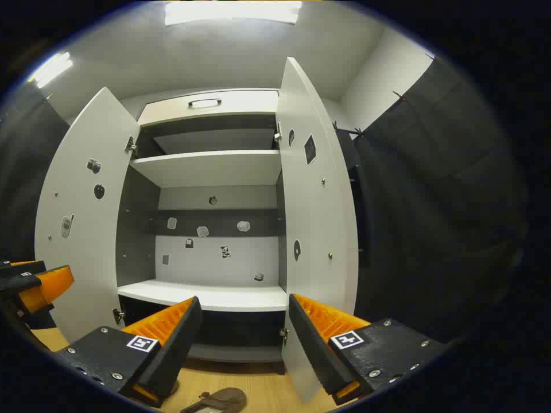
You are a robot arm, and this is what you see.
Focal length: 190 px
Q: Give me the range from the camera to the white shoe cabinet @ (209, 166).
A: 54.6 cm.
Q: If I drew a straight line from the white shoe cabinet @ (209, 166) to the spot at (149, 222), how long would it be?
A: 34.1 cm.
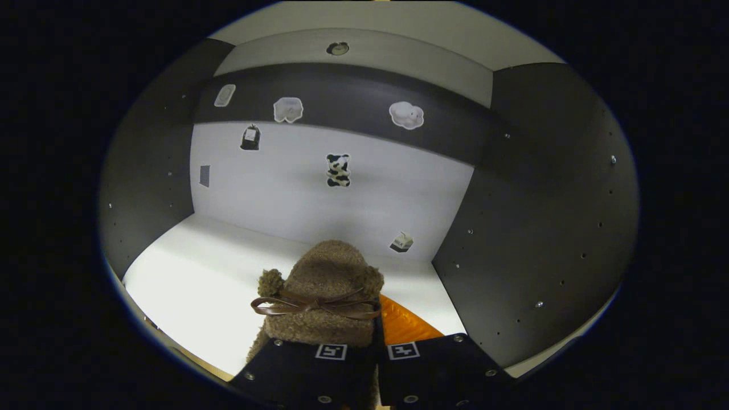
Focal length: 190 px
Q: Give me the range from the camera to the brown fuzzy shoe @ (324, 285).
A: 11.8 cm.
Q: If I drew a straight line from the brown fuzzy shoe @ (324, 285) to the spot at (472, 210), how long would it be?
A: 22.7 cm.
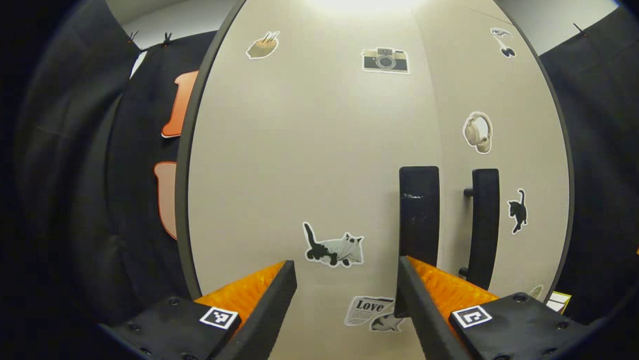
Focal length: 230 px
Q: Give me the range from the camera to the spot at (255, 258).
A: 17.9 cm.
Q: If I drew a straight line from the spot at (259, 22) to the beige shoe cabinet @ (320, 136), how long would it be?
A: 20.5 cm.
